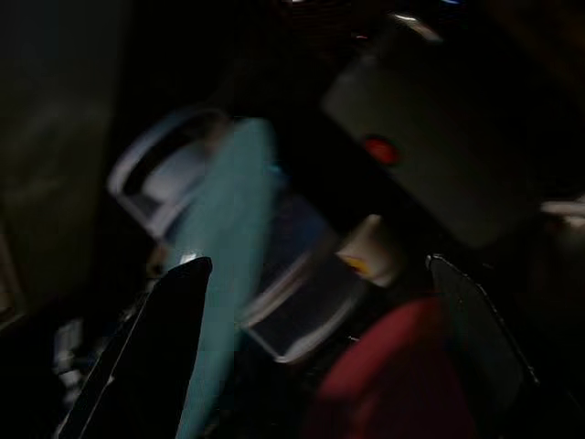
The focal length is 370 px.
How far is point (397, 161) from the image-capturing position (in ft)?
1.27

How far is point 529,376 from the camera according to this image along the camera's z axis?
6.5 cm

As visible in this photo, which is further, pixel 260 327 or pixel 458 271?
pixel 260 327

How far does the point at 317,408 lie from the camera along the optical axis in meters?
0.37

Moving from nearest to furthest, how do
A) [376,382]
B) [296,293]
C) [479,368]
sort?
[479,368] < [376,382] < [296,293]

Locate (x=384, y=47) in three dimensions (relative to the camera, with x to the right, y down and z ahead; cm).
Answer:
(9.1, -16.4, 36.3)

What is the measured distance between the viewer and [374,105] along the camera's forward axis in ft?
1.23

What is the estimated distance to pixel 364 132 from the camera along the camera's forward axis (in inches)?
15.20

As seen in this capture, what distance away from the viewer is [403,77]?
373 millimetres

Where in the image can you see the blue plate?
(223, 265)

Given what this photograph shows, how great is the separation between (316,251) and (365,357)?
8.31 inches

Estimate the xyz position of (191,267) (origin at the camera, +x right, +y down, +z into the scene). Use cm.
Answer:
(-2.9, 1.6, 10.8)

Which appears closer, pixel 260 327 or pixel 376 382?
pixel 376 382

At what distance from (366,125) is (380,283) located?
0.806 ft

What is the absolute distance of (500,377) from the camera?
7.0 cm

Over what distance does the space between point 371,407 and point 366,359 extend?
0.06 meters

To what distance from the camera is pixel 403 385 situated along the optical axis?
12.48 inches

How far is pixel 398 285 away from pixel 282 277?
0.537ft
